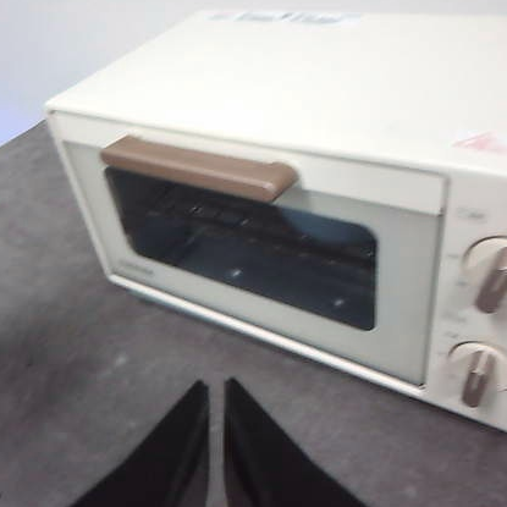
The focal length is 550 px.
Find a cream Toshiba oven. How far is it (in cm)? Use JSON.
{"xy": [352, 189], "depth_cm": 29.8}
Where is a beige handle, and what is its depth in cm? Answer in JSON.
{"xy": [241, 177], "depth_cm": 31.2}
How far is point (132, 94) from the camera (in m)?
0.395
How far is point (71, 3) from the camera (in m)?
0.822
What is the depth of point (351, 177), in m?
0.294
